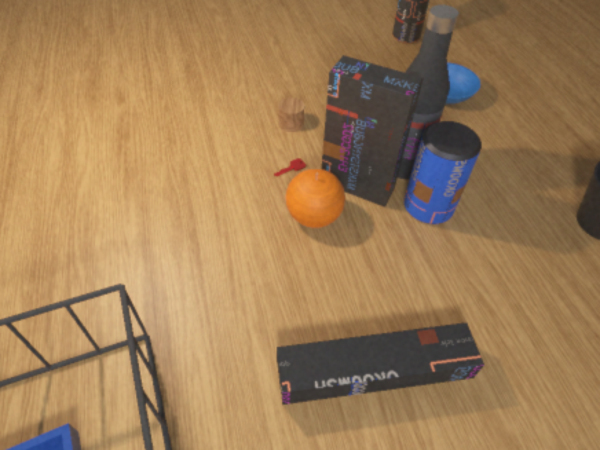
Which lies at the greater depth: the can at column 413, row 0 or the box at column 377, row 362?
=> can
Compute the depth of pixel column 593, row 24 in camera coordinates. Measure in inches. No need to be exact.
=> 37
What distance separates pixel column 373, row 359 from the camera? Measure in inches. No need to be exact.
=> 19
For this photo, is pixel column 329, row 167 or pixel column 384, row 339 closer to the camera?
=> pixel column 384, row 339
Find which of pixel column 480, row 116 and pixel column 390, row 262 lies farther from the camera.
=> pixel column 480, row 116
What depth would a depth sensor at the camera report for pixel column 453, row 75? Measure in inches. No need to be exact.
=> 31
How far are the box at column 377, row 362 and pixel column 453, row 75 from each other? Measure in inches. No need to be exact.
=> 21
